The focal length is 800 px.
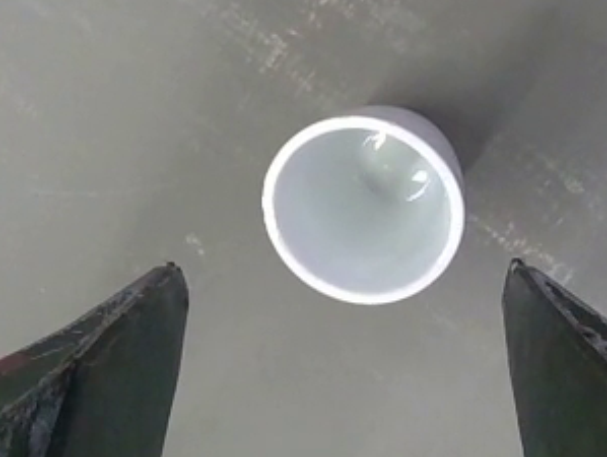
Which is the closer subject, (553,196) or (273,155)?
(553,196)

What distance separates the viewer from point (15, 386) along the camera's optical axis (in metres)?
0.09

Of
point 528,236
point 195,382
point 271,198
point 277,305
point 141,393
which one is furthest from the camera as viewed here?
point 195,382

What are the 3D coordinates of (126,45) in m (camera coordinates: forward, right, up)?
(0.224, -0.049, 0.051)

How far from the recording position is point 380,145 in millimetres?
211

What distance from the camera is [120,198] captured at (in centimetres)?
24.5

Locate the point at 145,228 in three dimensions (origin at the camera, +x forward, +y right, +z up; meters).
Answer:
(0.247, -0.048, 0.000)

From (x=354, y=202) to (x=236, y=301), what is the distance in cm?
5.4

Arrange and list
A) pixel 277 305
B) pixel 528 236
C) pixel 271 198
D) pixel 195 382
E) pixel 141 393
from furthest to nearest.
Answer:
pixel 195 382 → pixel 277 305 → pixel 528 236 → pixel 271 198 → pixel 141 393

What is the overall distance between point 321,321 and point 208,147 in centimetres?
6.1

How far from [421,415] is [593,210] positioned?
0.273 feet

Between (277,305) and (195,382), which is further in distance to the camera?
(195,382)

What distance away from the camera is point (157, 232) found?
0.25 metres

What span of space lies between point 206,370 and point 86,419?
0.543 ft

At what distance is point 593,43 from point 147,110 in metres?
0.12

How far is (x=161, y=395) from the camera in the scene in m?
0.13

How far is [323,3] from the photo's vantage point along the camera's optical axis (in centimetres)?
20.0

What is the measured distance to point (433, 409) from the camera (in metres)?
0.24

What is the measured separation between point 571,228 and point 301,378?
96 millimetres

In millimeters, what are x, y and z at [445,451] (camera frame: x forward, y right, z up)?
(243, 43, -68)

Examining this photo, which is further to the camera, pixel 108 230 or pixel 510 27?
pixel 108 230

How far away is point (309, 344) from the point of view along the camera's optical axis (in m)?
0.24

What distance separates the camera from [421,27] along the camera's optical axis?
0.20m
